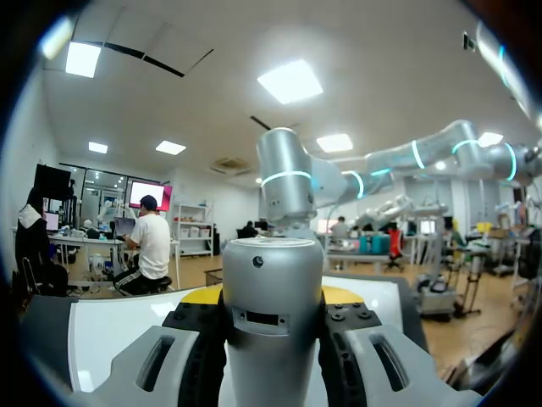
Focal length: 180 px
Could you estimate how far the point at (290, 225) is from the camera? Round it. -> 0.3 m.
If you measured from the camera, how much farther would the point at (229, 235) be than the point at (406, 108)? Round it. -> 4.0 m.
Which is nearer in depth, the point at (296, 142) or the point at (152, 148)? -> The point at (296, 142).
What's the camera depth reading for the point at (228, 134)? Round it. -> 3.1 m.
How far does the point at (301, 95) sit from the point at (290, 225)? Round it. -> 2.2 m.
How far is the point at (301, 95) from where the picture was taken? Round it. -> 1.9 m.
